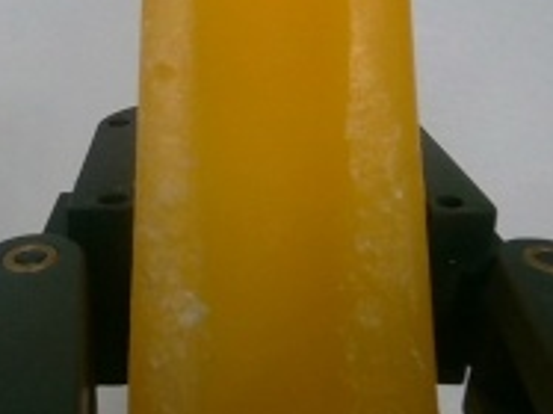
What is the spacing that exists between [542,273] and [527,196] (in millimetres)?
156

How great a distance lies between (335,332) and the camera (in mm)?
72

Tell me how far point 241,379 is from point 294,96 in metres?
0.033

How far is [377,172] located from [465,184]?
0.064 ft

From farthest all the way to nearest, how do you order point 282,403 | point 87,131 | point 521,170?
point 521,170, point 87,131, point 282,403

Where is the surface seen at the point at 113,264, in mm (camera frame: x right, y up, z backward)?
(-22, -8, -84)

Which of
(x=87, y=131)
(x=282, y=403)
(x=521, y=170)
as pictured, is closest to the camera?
(x=282, y=403)

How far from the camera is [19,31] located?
206 millimetres

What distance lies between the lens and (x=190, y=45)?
76 mm

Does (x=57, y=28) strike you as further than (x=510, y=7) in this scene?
No

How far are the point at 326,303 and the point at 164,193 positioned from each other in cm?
2.2

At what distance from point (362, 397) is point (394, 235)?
0.060 feet

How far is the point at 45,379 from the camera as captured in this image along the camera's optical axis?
5.9cm

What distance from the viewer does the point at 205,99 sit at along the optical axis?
75mm

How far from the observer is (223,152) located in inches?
2.93

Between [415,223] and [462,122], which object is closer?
[415,223]

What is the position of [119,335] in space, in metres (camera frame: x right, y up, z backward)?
(-0.021, -0.017, -0.085)

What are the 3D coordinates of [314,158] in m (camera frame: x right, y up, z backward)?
(0.004, 0.006, -0.075)

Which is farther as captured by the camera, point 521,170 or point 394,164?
point 521,170

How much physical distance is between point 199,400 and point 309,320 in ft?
0.048

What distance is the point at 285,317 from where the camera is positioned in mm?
72

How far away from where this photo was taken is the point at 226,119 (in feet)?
0.246

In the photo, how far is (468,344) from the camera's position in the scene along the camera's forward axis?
0.291 ft
